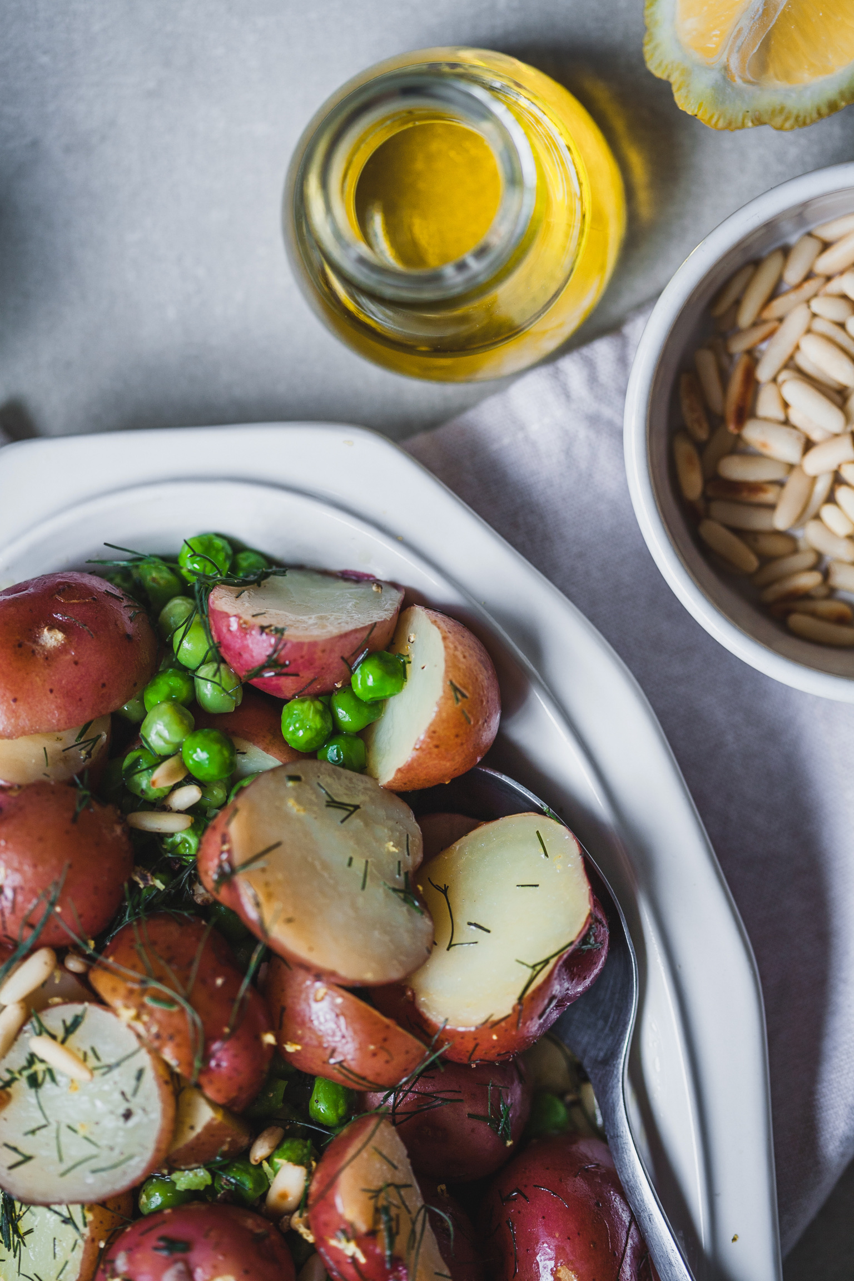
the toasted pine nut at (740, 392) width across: 0.5 cm
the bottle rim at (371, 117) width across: 4.3 cm
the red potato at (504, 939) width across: 4.2 cm
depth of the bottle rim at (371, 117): 22.6 cm
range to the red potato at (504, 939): 19.5 cm
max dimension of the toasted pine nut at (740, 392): 1.5 cm
